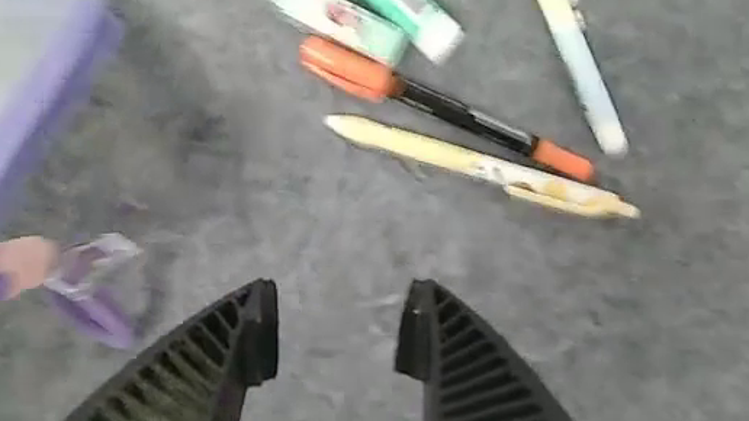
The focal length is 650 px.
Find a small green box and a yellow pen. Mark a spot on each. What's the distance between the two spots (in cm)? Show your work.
Small green box: at (340, 19), depth ≈ 28.8 cm
Yellow pen: at (473, 166), depth ≈ 29.4 cm
Offset in the image plane ≈ 8.8 cm
Depth offset = 29.4 - 28.8 = 0.6 cm
Distance = sqrt(offset in the image plane^2 + depth offset^2) = sqrt(8.8^2 + 0.6^2) = 8.8 cm
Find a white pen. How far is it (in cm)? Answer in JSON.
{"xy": [553, 7], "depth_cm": 30.1}
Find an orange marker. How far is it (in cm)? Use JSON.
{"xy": [437, 102], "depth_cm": 29.8}
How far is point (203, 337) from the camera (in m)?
0.107
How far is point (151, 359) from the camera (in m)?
0.100
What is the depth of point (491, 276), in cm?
29.3
